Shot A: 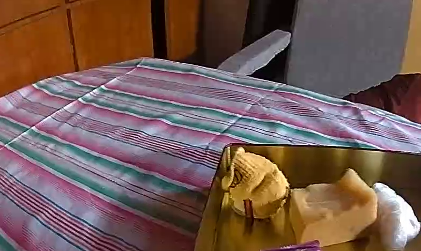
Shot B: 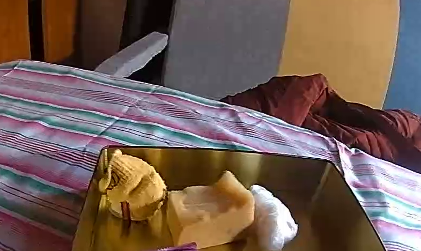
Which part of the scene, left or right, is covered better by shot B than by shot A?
right

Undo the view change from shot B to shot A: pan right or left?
right

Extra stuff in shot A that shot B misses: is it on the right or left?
left

